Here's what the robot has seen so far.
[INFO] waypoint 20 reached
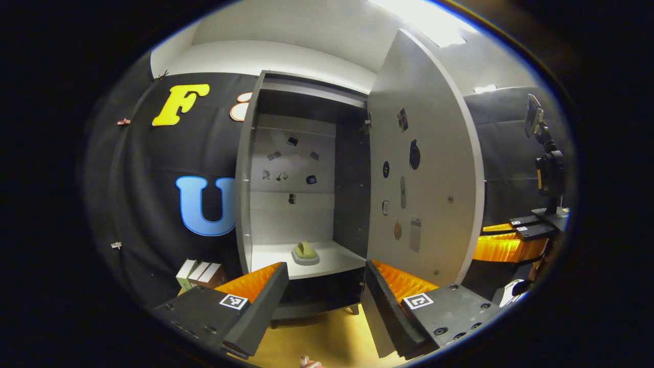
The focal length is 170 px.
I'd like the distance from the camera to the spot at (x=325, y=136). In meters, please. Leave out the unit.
0.726

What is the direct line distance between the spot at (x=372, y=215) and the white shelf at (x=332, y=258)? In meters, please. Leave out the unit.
0.214

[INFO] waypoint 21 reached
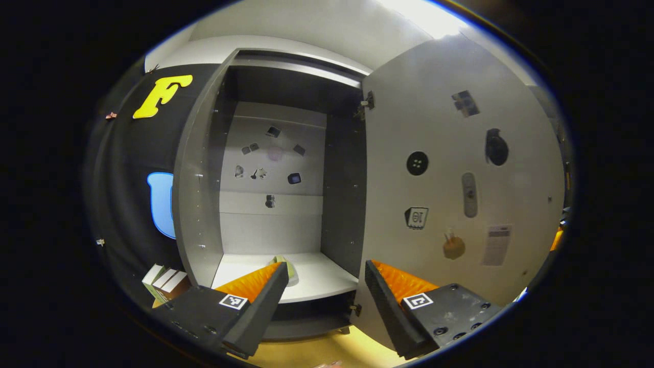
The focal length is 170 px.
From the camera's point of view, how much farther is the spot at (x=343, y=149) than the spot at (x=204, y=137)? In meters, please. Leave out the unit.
0.203

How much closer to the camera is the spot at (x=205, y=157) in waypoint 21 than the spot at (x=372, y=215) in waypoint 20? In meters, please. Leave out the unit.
0.153

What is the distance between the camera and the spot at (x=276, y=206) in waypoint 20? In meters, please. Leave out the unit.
0.626

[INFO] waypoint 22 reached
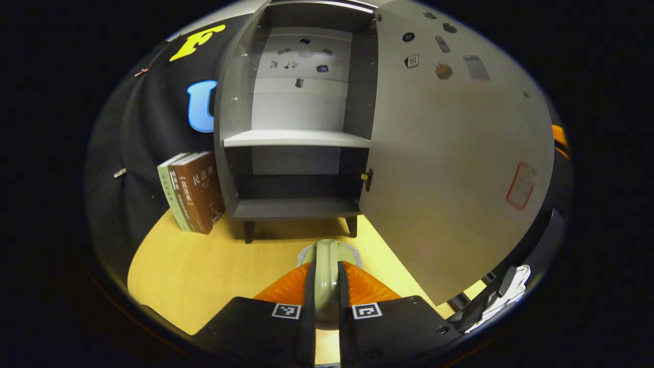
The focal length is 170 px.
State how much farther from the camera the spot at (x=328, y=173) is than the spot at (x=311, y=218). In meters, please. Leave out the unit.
0.250

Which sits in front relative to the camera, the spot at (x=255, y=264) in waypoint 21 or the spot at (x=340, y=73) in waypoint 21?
spot at (x=340, y=73) in waypoint 21

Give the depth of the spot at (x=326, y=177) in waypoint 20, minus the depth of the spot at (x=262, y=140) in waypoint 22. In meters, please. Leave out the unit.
0.419

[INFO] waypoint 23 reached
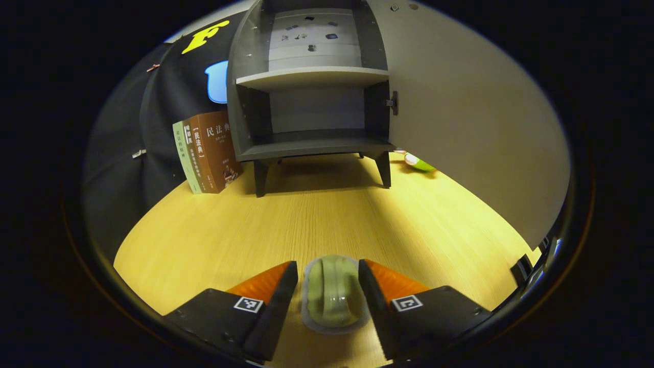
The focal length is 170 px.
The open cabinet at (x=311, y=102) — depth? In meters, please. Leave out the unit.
0.499

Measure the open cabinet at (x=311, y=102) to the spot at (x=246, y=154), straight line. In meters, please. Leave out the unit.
0.328

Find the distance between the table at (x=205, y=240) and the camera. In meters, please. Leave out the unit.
0.250

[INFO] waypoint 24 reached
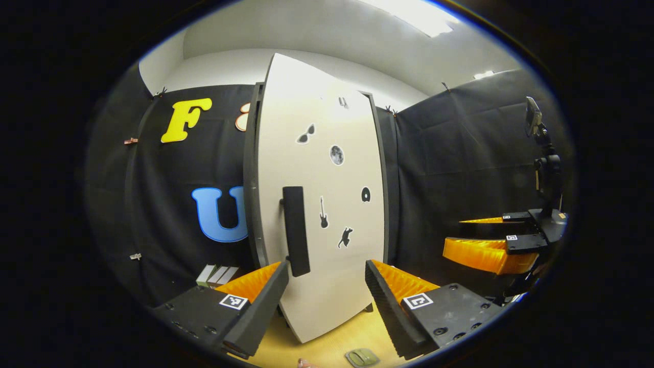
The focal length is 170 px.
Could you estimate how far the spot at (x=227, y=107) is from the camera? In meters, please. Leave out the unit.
0.729

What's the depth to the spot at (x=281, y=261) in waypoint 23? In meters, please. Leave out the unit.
0.222

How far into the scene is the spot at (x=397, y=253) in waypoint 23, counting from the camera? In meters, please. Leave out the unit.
0.221

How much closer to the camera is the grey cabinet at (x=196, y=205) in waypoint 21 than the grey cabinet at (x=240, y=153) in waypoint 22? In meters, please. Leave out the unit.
0.176

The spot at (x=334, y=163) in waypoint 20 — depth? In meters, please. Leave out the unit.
0.738

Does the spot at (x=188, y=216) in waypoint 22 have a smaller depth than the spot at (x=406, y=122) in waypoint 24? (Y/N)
Y

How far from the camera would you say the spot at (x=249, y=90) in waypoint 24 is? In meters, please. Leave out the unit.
0.804

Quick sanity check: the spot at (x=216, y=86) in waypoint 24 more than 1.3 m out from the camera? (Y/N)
N

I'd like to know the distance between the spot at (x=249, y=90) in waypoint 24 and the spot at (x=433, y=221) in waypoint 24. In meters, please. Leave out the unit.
1.544

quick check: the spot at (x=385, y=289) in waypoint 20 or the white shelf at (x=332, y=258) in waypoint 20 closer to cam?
spot at (x=385, y=289) in waypoint 20

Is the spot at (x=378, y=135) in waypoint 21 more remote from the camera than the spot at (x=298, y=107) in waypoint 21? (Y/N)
N

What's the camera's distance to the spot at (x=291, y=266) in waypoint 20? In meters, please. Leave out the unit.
0.415

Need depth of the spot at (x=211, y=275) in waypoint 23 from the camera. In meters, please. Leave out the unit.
0.179

